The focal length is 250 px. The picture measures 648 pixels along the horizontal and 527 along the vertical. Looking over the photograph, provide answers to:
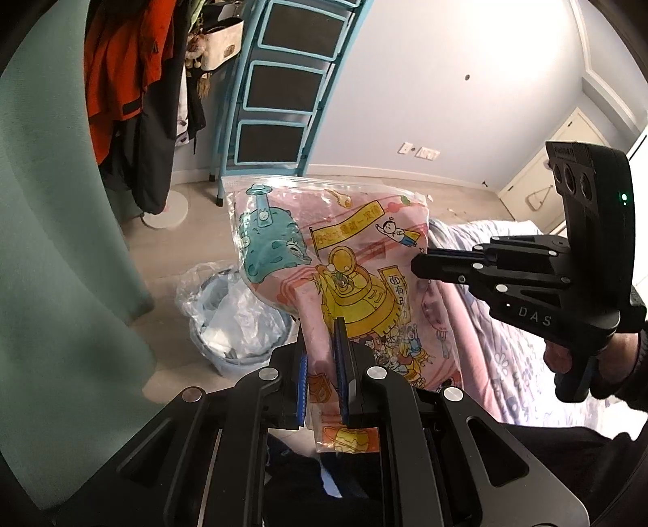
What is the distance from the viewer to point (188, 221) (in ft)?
3.009

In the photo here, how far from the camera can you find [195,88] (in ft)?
1.666

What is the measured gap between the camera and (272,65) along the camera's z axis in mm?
624

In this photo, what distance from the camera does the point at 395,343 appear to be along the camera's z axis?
14.0 cm

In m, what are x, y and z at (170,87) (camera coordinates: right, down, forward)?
(-0.329, -0.380, 0.363)

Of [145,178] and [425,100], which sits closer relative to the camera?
[145,178]

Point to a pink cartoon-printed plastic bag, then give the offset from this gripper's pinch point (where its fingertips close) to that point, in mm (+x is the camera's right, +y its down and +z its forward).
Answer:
(348, 259), offset (16, -37, 25)

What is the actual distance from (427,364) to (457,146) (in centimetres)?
204.4

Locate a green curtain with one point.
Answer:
(53, 243)

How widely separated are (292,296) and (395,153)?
63.49 inches

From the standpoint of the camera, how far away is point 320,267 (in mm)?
145

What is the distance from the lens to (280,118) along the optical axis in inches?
33.33

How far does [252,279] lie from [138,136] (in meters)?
0.610

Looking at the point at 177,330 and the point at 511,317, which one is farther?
the point at 177,330

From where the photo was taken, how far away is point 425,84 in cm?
101.4

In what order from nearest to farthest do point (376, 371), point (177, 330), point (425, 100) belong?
1. point (376, 371)
2. point (177, 330)
3. point (425, 100)

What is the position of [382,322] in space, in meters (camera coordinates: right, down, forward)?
(0.036, 0.036, 0.144)

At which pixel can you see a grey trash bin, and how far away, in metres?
(239, 324), 0.513 metres

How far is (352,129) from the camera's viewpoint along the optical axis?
1179 mm

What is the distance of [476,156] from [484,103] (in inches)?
25.99
